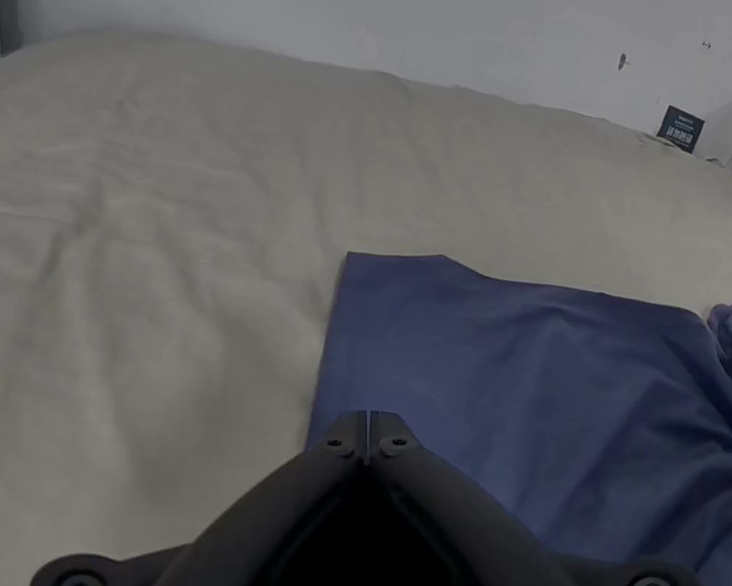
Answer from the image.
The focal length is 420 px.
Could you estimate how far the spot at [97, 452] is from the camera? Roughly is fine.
About 7 in.
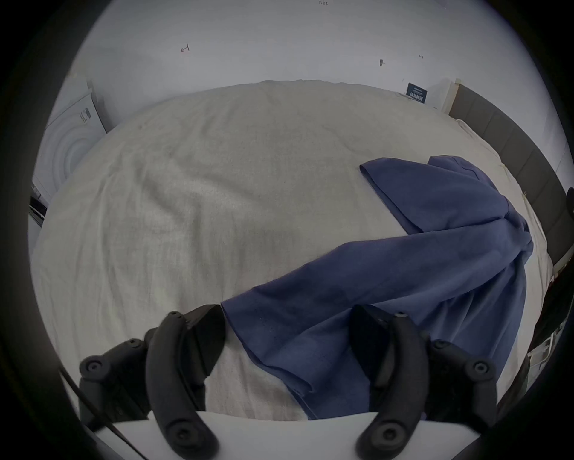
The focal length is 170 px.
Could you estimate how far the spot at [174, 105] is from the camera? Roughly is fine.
About 16 in.
